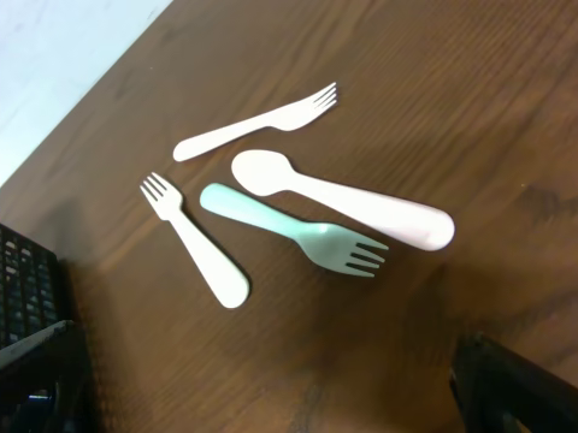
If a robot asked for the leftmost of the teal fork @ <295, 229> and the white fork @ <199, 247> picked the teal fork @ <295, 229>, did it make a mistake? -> yes
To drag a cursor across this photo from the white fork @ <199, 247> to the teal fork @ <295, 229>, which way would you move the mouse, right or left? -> right
